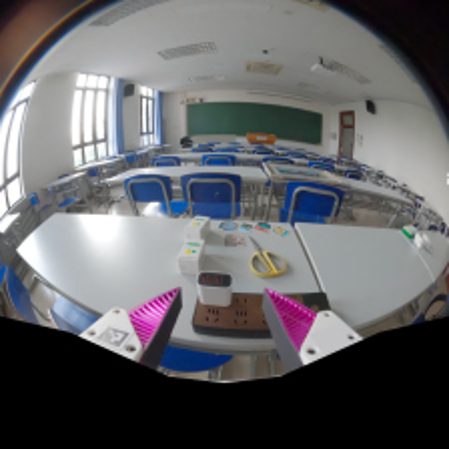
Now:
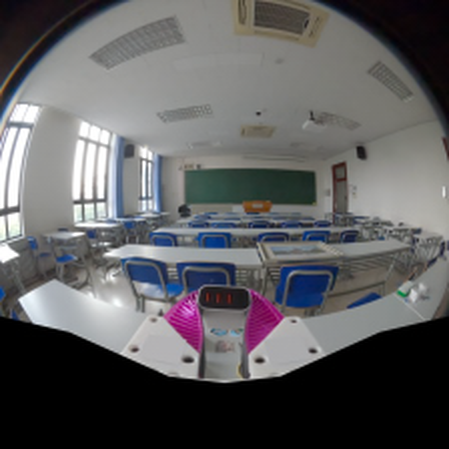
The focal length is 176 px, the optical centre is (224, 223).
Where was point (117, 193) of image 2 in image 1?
[117, 131]
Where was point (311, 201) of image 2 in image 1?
[316, 141]
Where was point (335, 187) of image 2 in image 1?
[342, 132]
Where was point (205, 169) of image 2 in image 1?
[208, 102]
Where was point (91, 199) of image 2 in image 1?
[91, 141]
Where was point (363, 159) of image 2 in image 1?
[372, 113]
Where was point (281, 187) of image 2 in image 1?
[287, 123]
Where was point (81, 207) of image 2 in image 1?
[81, 151]
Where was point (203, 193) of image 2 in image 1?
[205, 125]
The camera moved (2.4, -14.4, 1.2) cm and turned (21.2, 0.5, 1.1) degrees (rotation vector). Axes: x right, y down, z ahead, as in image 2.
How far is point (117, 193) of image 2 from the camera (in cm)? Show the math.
In image 1: (117, 131)
Lens distortion: too large to triangulate
Estimated depth ≈ 403.6 cm
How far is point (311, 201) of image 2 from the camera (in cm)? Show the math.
In image 1: (316, 141)
Lens distortion: too large to triangulate
Estimated depth ≈ 709.2 cm
